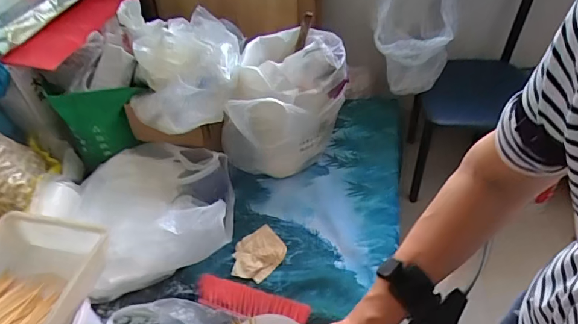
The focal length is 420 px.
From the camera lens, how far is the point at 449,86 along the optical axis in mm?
1491

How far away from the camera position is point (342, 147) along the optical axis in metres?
1.268

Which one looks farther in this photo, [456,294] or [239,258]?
[239,258]

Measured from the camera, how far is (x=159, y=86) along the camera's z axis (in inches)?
43.34

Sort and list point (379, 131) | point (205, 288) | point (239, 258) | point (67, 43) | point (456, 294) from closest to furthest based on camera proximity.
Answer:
point (456, 294), point (205, 288), point (239, 258), point (67, 43), point (379, 131)

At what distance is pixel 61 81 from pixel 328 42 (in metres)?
0.725

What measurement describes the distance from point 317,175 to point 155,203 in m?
0.451

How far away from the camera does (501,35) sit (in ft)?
4.701

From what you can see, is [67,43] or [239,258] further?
[67,43]

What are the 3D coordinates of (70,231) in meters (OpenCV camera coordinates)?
(-0.411, 0.131, 0.783)

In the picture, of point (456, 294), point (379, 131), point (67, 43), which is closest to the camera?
point (456, 294)

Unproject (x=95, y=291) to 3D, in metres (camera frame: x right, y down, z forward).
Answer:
(-0.427, 0.287, 0.915)

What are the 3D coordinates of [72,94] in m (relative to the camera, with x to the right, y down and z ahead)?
(-0.563, -0.177, 1.081)

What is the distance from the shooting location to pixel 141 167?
1.140 metres

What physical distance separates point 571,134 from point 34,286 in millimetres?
865

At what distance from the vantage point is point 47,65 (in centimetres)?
110.5

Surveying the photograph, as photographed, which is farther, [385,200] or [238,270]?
[385,200]

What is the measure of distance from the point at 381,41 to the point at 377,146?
33.4cm

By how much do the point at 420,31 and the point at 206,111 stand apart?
818 mm

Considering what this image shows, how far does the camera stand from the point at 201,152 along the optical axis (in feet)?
3.748

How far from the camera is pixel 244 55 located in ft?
3.518

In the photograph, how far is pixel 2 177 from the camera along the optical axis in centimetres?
96.1

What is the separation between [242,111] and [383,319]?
2.281 feet
